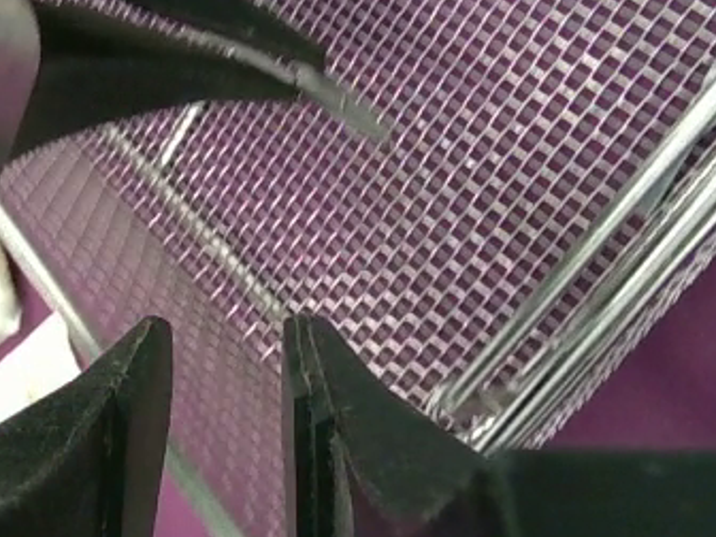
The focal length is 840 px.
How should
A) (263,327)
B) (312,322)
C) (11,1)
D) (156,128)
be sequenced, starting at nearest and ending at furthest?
(11,1) < (312,322) < (263,327) < (156,128)

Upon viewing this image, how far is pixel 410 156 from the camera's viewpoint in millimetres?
254

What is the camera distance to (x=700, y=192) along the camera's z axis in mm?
150

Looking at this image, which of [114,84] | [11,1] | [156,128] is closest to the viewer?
[11,1]

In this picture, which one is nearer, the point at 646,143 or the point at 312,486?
the point at 312,486

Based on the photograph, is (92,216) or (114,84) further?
(92,216)

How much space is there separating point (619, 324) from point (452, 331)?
9.0cm

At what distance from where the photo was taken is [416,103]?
0.256m

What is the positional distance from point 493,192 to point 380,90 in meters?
0.049

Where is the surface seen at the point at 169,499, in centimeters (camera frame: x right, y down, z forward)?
(-6.9, 8.4, 30.2)

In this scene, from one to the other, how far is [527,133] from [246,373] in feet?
0.366

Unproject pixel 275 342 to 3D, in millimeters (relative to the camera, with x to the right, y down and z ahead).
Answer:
(-27, 24, 277)

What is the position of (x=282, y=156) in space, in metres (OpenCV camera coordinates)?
(-0.026, -0.038, 0.280)

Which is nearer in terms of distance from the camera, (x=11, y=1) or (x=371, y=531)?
(x=371, y=531)

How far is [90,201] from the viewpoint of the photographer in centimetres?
29.7

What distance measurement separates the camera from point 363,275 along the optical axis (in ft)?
0.863

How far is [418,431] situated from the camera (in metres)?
0.091

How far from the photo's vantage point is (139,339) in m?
0.124

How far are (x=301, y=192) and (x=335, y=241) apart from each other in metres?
0.021

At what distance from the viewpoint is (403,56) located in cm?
25.5

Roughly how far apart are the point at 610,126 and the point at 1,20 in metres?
0.182

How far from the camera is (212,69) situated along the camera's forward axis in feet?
0.626

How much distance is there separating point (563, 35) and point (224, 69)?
96 mm
